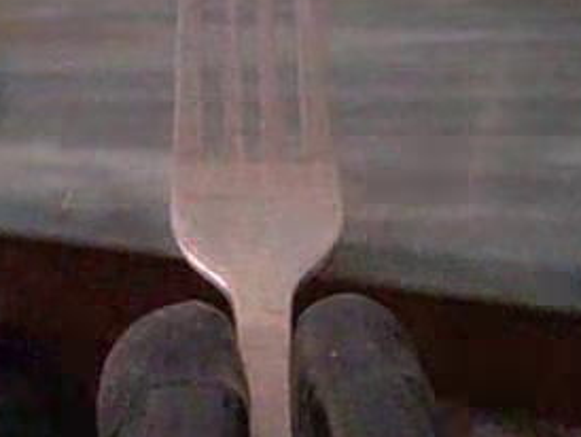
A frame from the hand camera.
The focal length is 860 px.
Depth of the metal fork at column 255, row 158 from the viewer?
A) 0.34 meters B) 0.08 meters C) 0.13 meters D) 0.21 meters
C

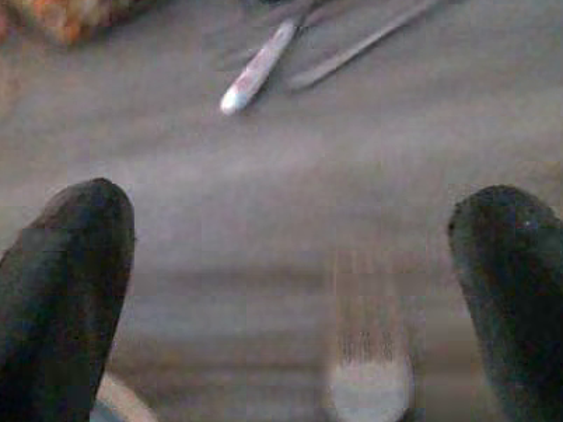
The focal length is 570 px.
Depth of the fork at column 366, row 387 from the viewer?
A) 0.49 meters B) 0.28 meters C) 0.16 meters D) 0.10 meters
C

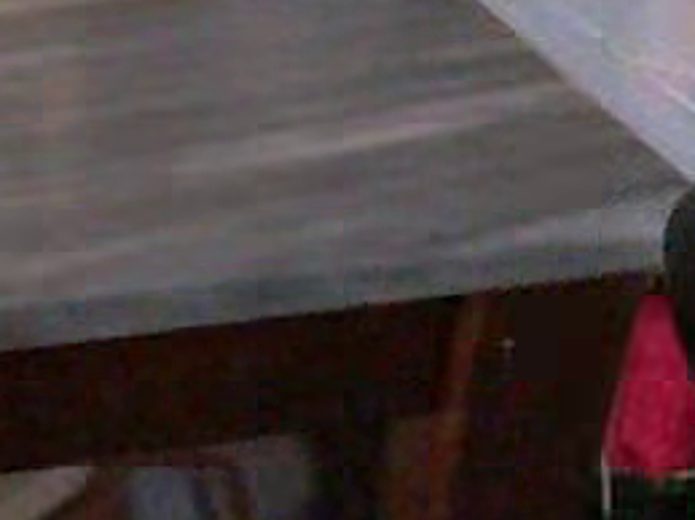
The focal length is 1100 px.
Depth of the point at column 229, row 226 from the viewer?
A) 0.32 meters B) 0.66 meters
A

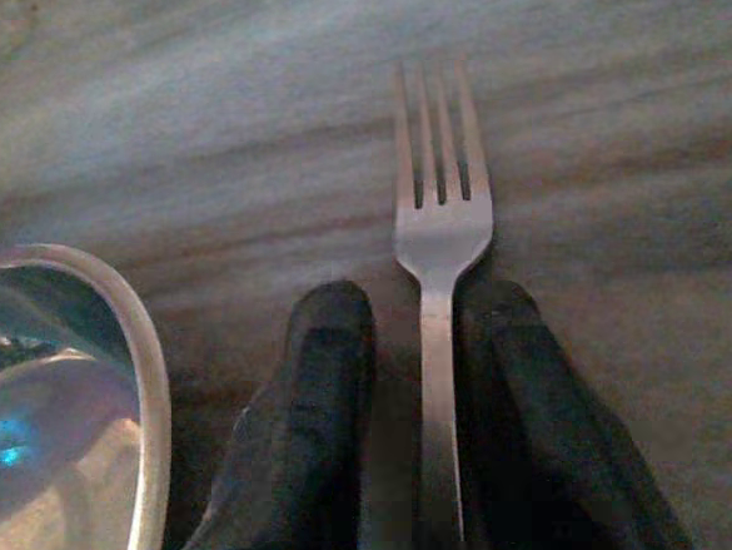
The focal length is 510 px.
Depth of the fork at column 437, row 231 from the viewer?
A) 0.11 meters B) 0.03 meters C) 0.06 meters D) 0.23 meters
A

